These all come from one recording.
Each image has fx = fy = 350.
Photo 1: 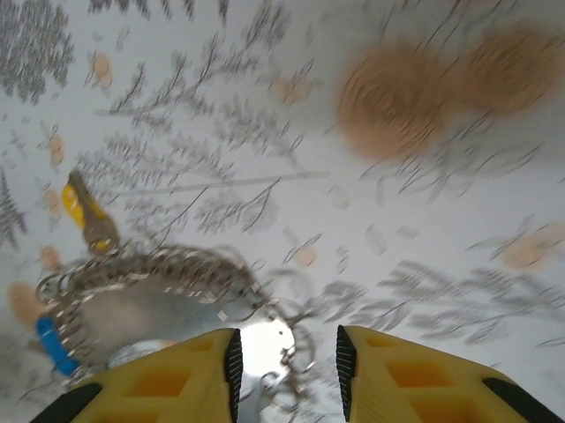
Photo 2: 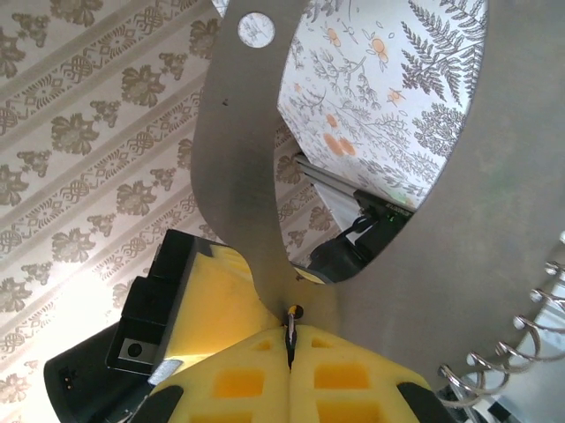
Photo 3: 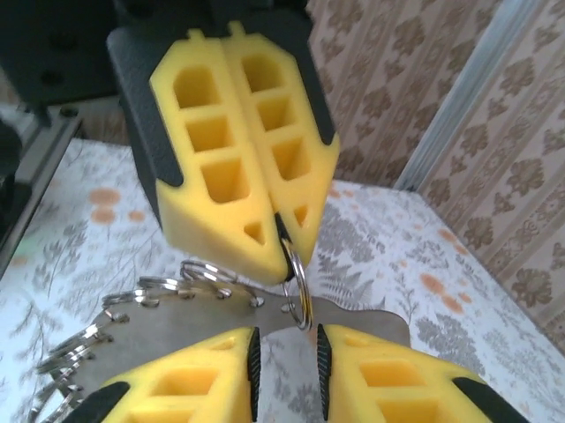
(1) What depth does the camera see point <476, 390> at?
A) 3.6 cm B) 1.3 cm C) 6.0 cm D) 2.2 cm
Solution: C
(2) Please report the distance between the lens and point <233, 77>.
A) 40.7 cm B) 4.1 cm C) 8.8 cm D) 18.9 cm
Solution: C
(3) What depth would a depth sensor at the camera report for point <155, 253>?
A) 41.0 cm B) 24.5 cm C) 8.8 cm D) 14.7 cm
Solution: A
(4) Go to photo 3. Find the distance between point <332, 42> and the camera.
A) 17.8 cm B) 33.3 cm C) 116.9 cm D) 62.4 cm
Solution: D
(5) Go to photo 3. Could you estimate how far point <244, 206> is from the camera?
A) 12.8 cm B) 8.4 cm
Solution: B
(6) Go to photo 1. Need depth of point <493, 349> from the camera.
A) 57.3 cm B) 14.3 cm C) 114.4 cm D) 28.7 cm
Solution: B
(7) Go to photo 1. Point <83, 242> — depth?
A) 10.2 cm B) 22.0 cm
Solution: B
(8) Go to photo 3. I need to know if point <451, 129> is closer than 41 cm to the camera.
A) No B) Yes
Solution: A
